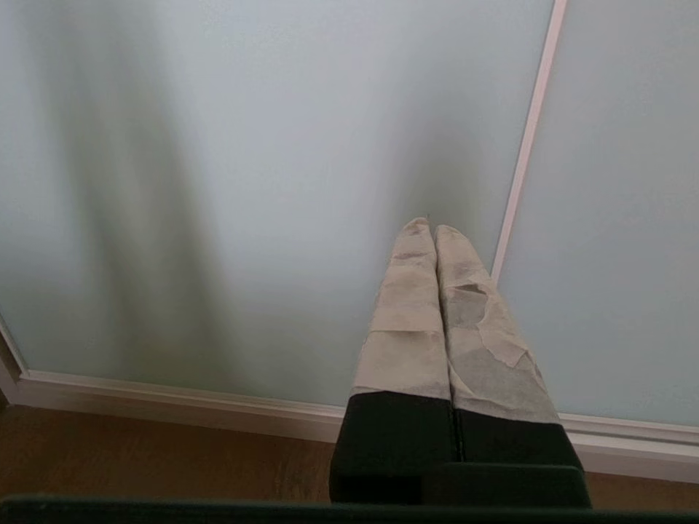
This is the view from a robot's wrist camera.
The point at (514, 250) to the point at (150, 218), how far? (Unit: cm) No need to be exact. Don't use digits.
fifty centimetres
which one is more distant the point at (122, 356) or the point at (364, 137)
the point at (122, 356)
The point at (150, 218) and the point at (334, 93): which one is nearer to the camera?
the point at (334, 93)
